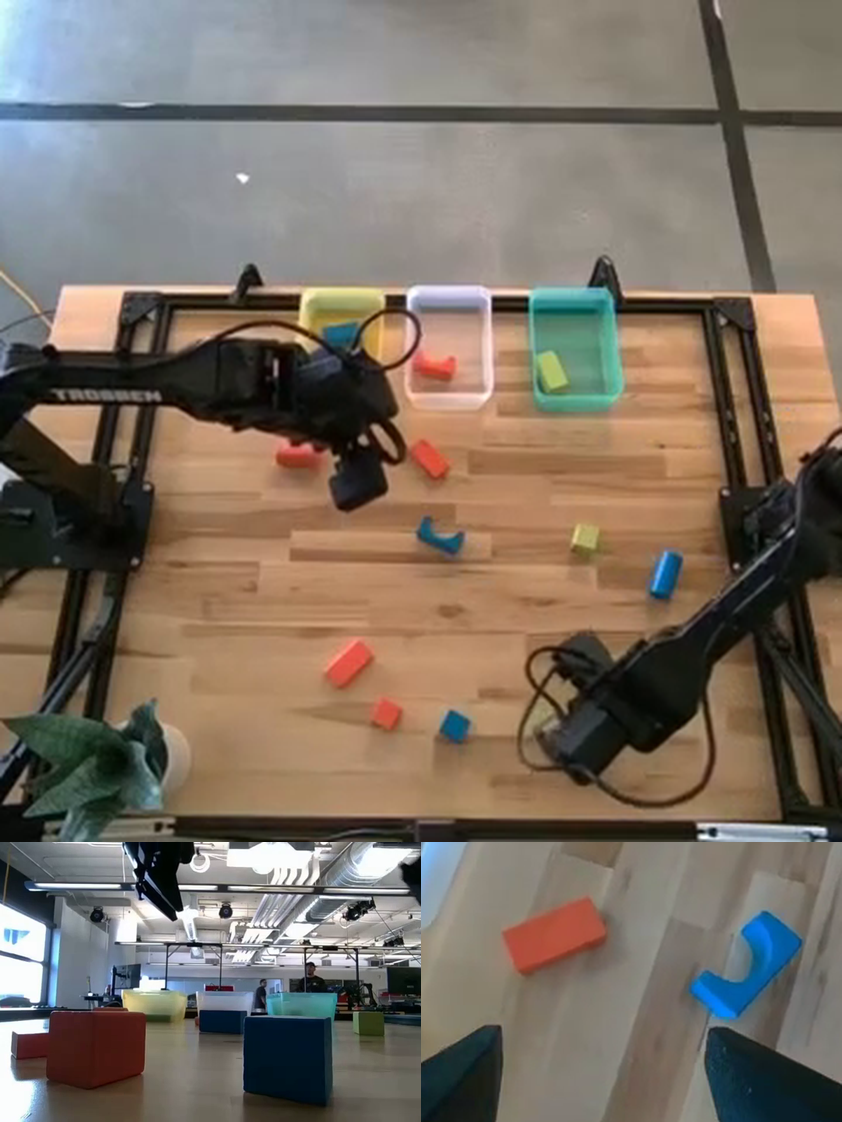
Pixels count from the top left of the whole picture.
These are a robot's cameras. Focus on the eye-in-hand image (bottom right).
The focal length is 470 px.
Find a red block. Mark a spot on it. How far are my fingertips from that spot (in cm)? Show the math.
Where the fingertips would meet: pixel (614, 1050), depth: about 11.0 cm
Red block: pixel (556, 937), depth: about 29.1 cm
Forward = object depth - fingertip depth = 29.1 - 11.0 = 18.1 cm
Right of the fingertips: about -1.9 cm
Down from the fingertips: about -3.8 cm
Total distance = sqrt(forward^2 + right^2 + down^2) = sqrt(18.1^2 + (-1.9)^2 + (-3.8)^2) = 18.6 cm
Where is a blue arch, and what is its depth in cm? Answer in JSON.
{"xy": [763, 977], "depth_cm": 26.7}
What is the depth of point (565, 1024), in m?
0.29
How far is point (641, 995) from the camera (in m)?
0.30
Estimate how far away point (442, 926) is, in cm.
31.0
